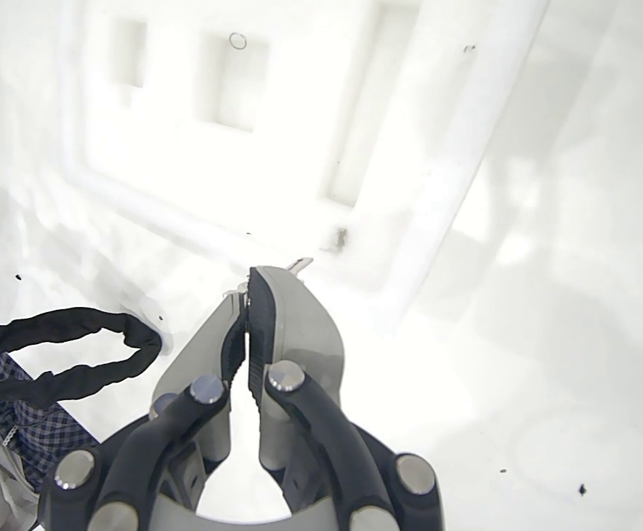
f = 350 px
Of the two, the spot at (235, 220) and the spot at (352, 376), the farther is the spot at (352, 376).
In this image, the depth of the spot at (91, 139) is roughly 0.256 m.
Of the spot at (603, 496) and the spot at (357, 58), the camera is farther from the spot at (603, 496).
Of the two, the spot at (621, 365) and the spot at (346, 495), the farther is the spot at (621, 365).
